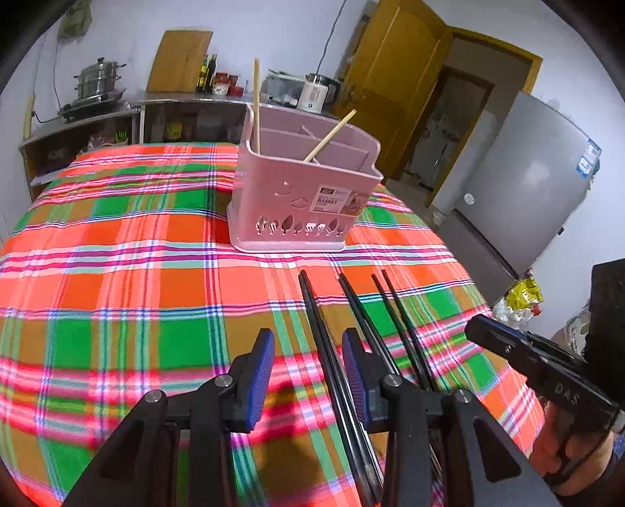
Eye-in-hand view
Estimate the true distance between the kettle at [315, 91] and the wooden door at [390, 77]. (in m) Just about 0.658 m.
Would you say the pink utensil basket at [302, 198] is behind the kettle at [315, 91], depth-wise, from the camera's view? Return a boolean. False
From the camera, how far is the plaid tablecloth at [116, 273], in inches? The plaid tablecloth at [116, 273] sits about 6.8 in away.
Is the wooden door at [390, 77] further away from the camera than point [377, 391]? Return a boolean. True
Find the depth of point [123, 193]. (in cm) Estimated at 24.3 cm.
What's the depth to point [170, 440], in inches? Point [170, 440] sits about 2.1 in away.
